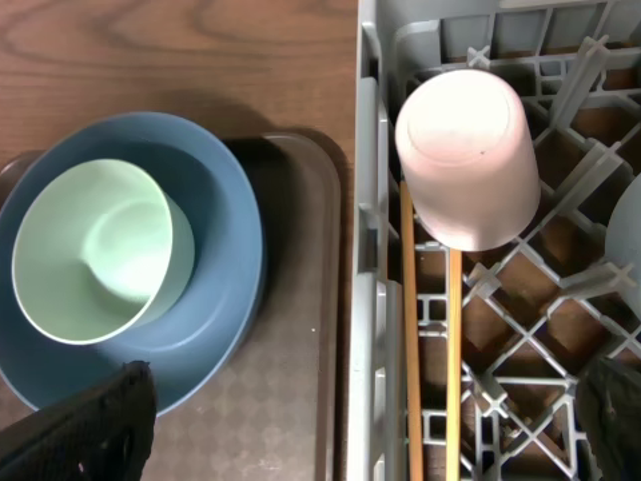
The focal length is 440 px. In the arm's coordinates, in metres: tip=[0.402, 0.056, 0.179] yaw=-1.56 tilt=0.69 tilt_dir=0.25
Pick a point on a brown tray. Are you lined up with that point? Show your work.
Brown tray: pixel (250, 432)
Spot straight below the gripper: (416, 365)
Offset right in the image ≈ -0.111 m
Offset up in the image ≈ -0.046 m
Image right, in the arm's axes = (cos(yaw), sin(yaw)) = (cos(-1.56), sin(-1.56)) = (0.011, -1.000)
Image up, in the arm's axes = (-sin(yaw), cos(yaw)) = (1.000, 0.011)
Move = offset right · image right + offset up · image up = -0.111 · (0.011, -1.000) + (-0.046) · (1.000, 0.011) = (-0.047, 0.110) m
Goal = tip + move = (0.402, 0.056) + (-0.047, 0.110) = (0.355, 0.166) m
Distance to move = √((-0.047)² + 0.110²) = 0.120 m
Lined up (within 0.02 m)? 0.120 ≥ 0.02, so no
